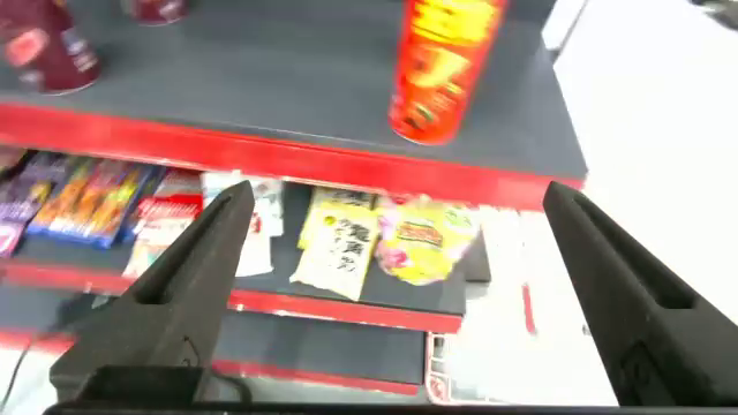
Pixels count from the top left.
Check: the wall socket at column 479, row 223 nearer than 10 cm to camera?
Not found.
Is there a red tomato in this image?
No.
